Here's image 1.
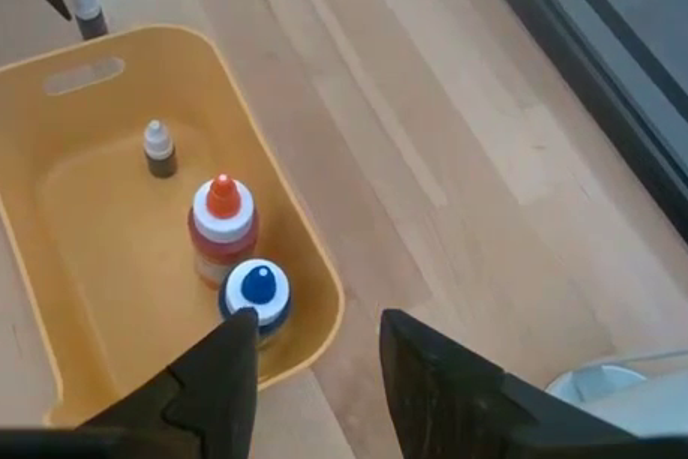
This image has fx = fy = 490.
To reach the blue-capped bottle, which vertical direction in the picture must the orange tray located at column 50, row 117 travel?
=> down
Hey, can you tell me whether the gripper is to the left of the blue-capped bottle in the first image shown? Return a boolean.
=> false
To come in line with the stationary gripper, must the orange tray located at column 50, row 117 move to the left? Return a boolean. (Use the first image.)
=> false
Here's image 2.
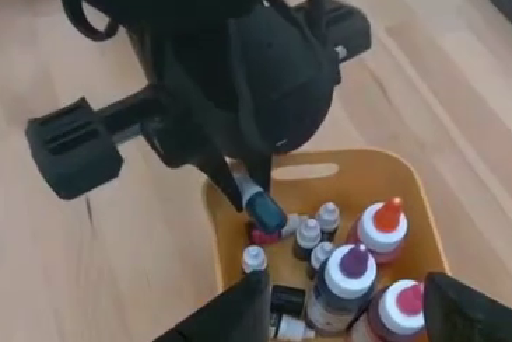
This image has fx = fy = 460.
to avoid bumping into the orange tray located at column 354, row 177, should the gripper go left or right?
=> left
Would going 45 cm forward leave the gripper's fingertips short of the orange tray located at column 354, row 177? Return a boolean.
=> false
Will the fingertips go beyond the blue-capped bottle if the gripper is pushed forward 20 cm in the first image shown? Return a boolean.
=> true
